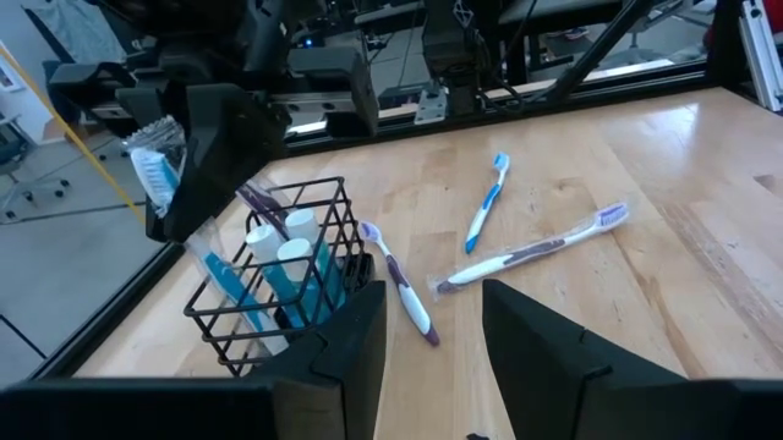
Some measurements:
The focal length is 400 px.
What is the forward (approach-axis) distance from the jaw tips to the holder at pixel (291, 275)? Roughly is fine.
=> 14 cm
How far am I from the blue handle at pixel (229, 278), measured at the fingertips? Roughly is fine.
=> 16 cm
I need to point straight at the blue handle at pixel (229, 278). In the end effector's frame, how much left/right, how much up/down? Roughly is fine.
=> 11 cm left, then 5 cm down
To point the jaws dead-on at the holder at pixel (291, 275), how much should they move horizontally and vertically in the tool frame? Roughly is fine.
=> 8 cm left, then 7 cm down
